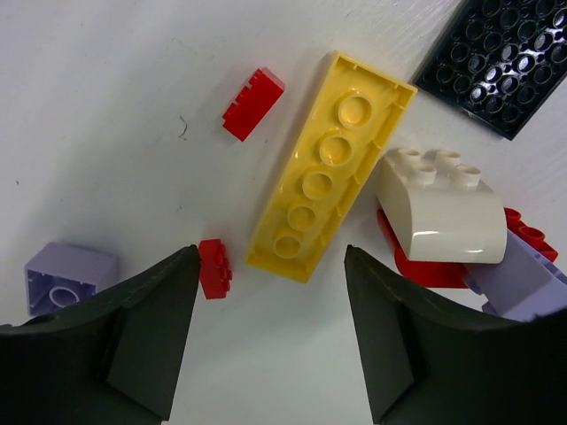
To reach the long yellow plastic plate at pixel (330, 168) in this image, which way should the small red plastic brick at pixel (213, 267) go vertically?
up
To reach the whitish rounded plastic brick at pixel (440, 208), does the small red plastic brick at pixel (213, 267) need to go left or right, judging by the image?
right
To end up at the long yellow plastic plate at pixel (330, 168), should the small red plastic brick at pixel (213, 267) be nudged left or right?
right
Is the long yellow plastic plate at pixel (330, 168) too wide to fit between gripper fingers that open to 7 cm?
no
